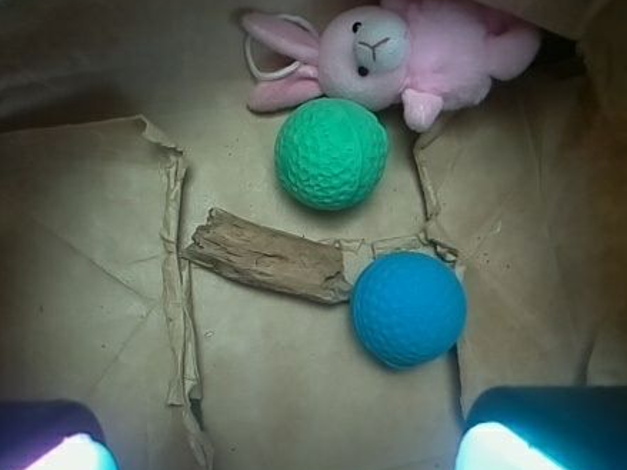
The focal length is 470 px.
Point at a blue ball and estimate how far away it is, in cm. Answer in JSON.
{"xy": [407, 310], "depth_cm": 15.6}
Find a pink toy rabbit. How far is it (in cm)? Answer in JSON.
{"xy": [389, 49], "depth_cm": 15.5}
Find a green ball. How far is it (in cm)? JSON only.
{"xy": [332, 155], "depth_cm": 15.3}
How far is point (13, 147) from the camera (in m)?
0.175
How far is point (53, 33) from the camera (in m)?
0.158
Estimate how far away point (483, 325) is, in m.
0.186
